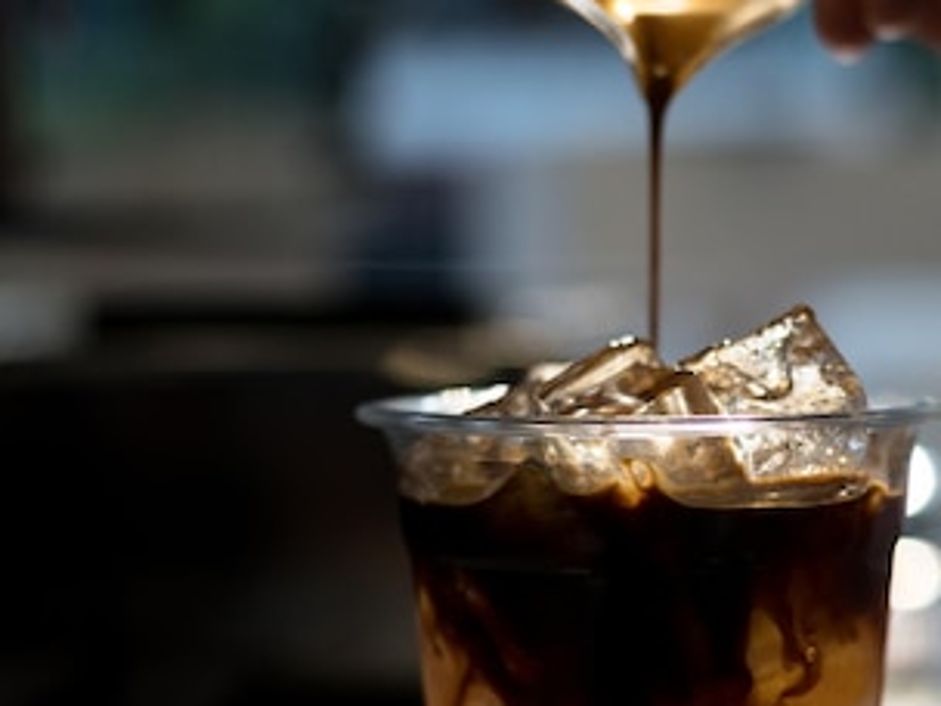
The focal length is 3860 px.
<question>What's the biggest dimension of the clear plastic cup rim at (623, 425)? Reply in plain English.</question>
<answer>Best guess, 9.1 cm.</answer>
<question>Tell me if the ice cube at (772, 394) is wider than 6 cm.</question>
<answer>no</answer>
